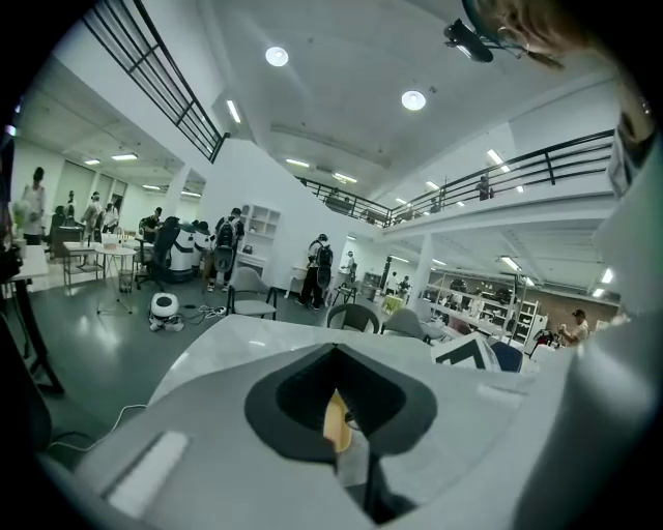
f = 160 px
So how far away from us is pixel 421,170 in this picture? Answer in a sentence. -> The distance between the camera and pixel 421,170 comes out to 4.33 m.
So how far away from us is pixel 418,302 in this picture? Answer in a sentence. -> The distance between the camera and pixel 418,302 comes out to 2.72 m.
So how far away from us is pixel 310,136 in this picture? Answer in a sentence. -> The distance between the camera and pixel 310,136 comes out to 5.06 m.
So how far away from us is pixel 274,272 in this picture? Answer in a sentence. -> The distance between the camera and pixel 274,272 comes out to 3.53 m.
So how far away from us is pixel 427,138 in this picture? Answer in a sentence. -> The distance between the camera and pixel 427,138 comes out to 3.53 m.
